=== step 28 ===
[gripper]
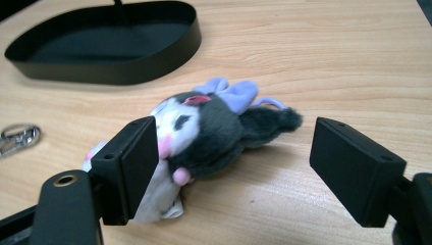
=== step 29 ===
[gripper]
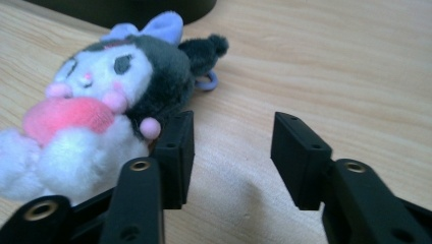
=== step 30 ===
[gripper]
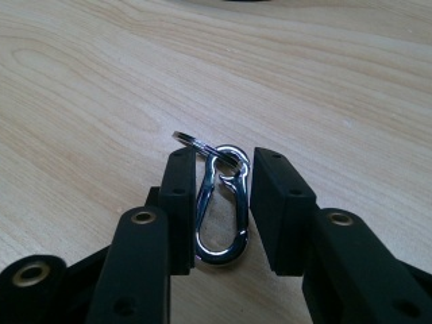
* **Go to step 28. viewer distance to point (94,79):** 26.0 cm
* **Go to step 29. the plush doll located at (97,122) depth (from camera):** 8.4 cm
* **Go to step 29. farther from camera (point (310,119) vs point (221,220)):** point (310,119)
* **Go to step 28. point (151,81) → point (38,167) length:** 13.4 cm
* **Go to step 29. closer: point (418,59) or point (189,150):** point (189,150)
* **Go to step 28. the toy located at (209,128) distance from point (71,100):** 20.5 cm
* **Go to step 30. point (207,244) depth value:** 11.3 cm
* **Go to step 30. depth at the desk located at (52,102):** 14.3 cm
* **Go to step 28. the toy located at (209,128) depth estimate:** 13.5 cm
